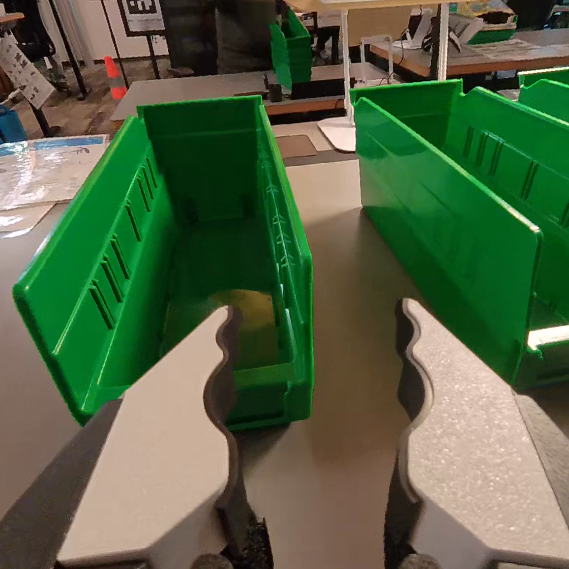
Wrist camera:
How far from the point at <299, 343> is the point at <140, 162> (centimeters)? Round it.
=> 23
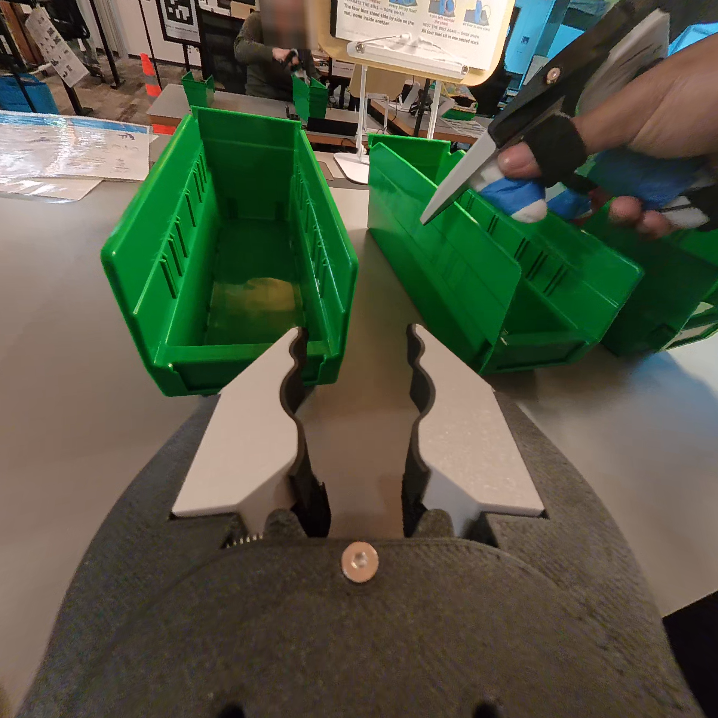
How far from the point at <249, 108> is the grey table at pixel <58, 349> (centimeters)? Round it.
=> 197
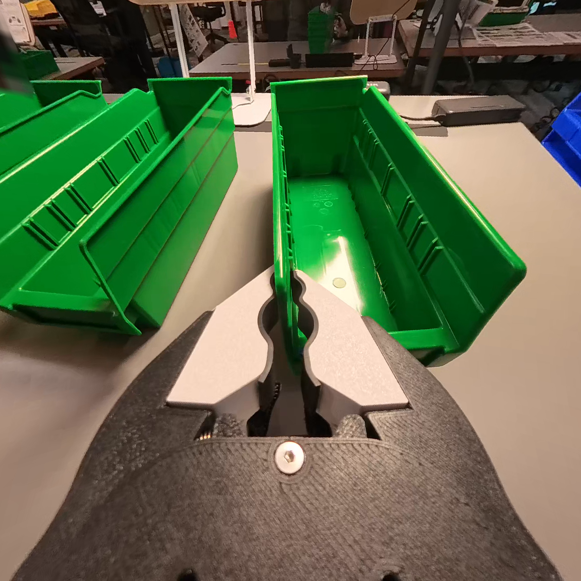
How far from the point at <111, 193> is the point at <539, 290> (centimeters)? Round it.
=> 41
